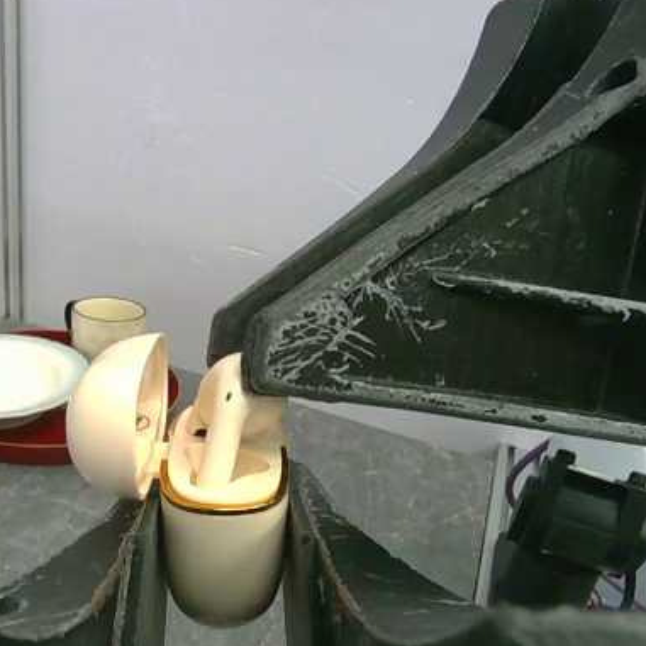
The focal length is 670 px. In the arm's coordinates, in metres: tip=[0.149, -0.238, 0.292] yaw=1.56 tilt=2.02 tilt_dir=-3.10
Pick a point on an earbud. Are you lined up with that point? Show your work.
Earbud: pixel (229, 412)
Going straight down, the gripper lands at: (229, 481)
Error right in the image ≈ -0.002 m
Error up in the image ≈ -0.026 m (as if seen from straight overhead; perspective puts the point's pixel above the landing spot)
Image right, in the arm's axes = (cos(yaw), sin(yaw)) = (cos(1.56), sin(1.56)) = (0.011, 1.000)
Image up, in the arm's axes = (-sin(yaw), cos(yaw)) = (-1.000, 0.011)
Move = error right · image right + error up · image up = -0.002 · (0.011, 1.000) + (-0.026) · (-1.000, 0.011) = (0.026, -0.002) m
New position = tip + move = (0.149, -0.238) + (0.026, -0.002) = (0.175, -0.240) m
Distance to move = √(0.026² + (-0.002)²) = 0.026 m
Lined up (within 0.02 m)? 0.026 ≥ 0.02, so no
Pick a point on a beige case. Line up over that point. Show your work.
Beige case: pixel (224, 529)
Going straight down, the gripper lands at: (229, 481)
Error right in the image ≈ -0.002 m
Error up in the image ≈ -0.040 m
Image right, in the arm's axes = (cos(yaw), sin(yaw)) = (cos(1.56), sin(1.56)) = (0.011, 1.000)
Image up, in the arm's axes = (-sin(yaw), cos(yaw)) = (-1.000, 0.011)
Move = error right · image right + error up · image up = -0.002 · (0.011, 1.000) + (-0.040) · (-1.000, 0.011) = (0.040, -0.002) m
New position = tip + move = (0.149, -0.238) + (0.040, -0.002) = (0.189, -0.240) m
Distance to move = √(0.040² + (-0.002)²) = 0.040 m
Lined up to begin with (within 0.02 m)? 0.040 ≥ 0.02, so no
